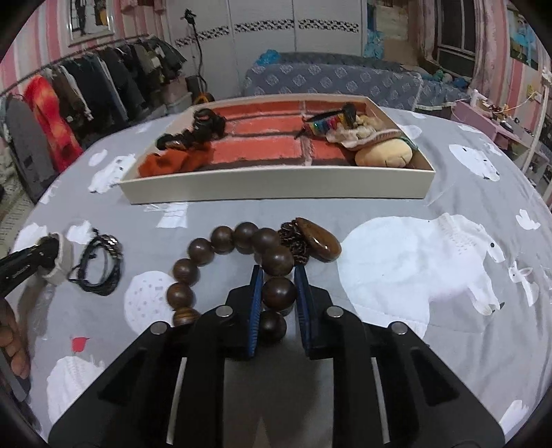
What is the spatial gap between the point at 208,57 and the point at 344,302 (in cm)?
365.2

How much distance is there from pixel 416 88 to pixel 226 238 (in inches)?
67.50

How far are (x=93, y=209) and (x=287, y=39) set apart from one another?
339.0 cm

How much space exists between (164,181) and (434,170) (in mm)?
258

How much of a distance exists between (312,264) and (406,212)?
10.4cm

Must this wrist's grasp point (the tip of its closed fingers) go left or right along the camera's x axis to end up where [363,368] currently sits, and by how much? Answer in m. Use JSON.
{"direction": "right", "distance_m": 0.024}

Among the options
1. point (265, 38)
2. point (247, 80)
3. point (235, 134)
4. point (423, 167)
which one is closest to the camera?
point (423, 167)

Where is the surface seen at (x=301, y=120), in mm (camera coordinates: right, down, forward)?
(42, -156, 312)

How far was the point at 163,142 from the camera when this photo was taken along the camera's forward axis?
0.674ft

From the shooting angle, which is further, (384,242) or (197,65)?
(197,65)

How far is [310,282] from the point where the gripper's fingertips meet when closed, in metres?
0.024

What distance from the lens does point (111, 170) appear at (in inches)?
11.05

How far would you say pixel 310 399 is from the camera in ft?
0.275

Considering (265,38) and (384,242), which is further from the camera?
(265,38)

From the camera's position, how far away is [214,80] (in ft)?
9.118

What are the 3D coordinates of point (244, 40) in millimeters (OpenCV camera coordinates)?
(-462, -2665, 2321)

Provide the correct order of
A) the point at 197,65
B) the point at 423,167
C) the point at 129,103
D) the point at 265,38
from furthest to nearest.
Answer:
the point at 197,65 → the point at 265,38 → the point at 129,103 → the point at 423,167

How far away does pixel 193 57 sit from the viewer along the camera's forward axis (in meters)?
2.399

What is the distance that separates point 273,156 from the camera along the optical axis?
0.794 ft

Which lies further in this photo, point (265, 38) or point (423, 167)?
point (265, 38)

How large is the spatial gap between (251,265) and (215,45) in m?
3.581

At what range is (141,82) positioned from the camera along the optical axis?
1403 millimetres

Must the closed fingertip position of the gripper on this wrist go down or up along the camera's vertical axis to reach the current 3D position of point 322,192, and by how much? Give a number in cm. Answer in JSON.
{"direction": "up", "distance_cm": 6.0}

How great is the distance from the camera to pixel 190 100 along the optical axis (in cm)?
258.8

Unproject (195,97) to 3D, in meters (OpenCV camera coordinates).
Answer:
(-1.186, -1.811, 2.648)

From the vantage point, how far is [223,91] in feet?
9.615

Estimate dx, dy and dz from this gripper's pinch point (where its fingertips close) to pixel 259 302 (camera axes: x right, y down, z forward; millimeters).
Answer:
(-8, 2, -36)
